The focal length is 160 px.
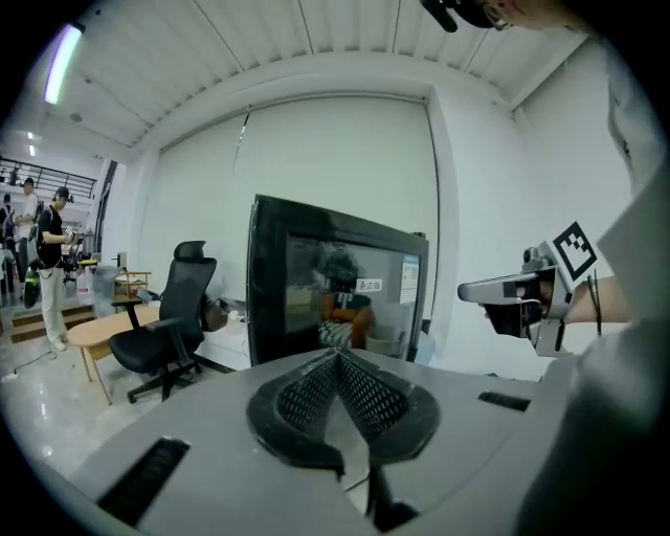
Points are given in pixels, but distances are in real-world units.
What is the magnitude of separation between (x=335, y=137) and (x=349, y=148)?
15.6cm

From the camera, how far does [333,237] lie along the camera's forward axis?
21.4cm

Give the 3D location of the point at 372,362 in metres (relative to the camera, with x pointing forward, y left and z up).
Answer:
(0.085, -0.022, -0.056)

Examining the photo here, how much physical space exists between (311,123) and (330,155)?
40.9 cm

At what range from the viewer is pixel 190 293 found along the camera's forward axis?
851 mm

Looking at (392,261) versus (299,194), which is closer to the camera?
(392,261)

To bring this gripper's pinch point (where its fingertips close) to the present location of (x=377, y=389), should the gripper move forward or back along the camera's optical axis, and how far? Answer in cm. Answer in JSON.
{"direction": "back", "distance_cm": 4.4}

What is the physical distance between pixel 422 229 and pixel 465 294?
1.009m

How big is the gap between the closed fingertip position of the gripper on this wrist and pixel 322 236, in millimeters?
138

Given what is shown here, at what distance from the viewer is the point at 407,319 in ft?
1.087

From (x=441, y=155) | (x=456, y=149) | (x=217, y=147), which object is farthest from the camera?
(x=217, y=147)

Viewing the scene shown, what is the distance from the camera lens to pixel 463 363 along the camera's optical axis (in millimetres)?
811

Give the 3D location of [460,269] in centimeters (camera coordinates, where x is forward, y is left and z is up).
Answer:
(81.5, -76.2, -0.1)

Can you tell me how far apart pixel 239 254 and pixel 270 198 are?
123.2 cm

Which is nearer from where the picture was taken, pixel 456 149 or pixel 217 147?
pixel 456 149

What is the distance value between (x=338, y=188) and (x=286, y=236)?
1048mm

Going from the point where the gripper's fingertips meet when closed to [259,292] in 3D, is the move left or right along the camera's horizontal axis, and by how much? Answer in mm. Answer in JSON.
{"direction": "left", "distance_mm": 92}

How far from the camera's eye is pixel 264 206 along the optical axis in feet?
0.530

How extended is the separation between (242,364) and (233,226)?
43.69 inches

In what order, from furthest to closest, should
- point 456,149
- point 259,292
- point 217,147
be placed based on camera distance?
point 217,147 → point 456,149 → point 259,292

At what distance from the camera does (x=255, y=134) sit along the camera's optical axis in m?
1.111

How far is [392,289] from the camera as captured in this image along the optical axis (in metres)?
0.292

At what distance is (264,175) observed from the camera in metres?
1.121

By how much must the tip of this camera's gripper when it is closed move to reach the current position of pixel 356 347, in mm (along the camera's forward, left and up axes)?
(139, -29, -78)

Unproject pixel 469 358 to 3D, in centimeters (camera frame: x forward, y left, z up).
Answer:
(80.4, -92.6, -61.4)

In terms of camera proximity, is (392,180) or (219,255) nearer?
(392,180)

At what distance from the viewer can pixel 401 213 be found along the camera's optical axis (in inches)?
40.88
